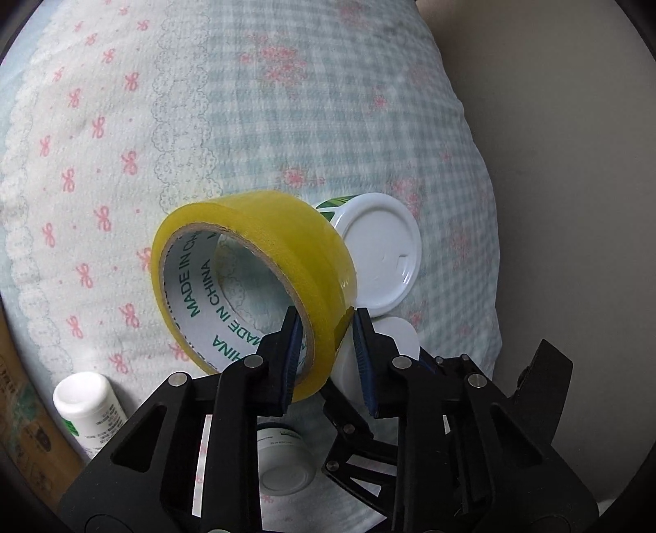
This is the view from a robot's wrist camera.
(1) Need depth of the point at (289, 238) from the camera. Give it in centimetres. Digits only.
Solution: 7.9
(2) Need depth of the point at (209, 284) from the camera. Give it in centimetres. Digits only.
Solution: 13.4
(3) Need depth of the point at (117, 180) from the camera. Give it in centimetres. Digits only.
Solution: 10.7
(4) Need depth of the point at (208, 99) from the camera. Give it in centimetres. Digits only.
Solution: 13.0
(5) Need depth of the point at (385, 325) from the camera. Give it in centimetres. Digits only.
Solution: 15.6
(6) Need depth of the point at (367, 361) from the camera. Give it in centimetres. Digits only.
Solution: 8.4
